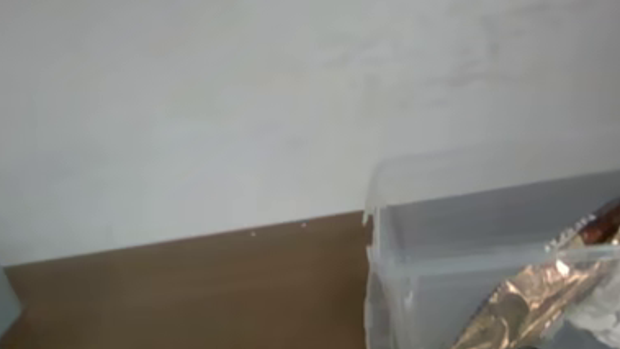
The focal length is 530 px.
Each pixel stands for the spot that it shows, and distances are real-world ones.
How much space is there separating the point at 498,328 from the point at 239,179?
0.36 meters

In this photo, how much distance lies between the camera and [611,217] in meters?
0.37

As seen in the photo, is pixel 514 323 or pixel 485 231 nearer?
pixel 514 323

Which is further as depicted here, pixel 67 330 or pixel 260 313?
pixel 67 330

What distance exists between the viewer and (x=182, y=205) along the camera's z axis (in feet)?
2.16

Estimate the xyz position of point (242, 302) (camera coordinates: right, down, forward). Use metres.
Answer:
(-0.066, 0.123, 0.509)

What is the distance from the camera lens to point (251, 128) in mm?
616

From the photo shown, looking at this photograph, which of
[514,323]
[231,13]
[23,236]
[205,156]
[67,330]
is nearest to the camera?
[514,323]

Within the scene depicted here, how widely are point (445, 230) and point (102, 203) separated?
16.67 inches

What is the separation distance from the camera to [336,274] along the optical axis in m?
0.52

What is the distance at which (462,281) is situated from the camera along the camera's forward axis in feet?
1.04

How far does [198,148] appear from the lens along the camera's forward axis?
62.8 cm

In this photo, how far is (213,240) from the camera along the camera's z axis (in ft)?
2.14

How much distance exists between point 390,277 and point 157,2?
1.352 ft

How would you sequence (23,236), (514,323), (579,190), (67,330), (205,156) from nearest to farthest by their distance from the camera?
(514,323)
(579,190)
(67,330)
(205,156)
(23,236)

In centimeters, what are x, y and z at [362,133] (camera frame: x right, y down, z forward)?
(5.7, -4.6, 61.4)

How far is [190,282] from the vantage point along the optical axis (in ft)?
1.86

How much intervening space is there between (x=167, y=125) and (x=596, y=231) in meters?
0.45

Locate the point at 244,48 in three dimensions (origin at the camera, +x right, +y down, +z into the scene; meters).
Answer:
(-0.074, -0.139, 0.583)

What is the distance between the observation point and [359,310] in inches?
18.23

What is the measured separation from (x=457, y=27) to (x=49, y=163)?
506mm

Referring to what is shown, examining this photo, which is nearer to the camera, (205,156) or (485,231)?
(485,231)

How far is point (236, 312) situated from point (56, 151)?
0.33m
